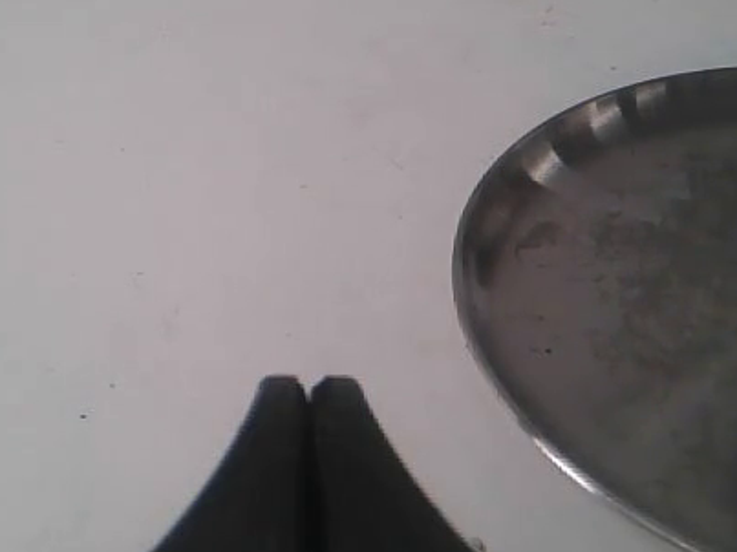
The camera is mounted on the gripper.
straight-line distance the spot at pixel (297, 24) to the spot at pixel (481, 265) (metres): 0.273
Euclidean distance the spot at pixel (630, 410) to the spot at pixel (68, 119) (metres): 0.347
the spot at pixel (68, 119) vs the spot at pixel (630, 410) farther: spot at pixel (68, 119)
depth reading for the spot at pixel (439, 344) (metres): 0.327
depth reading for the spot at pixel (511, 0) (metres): 0.543
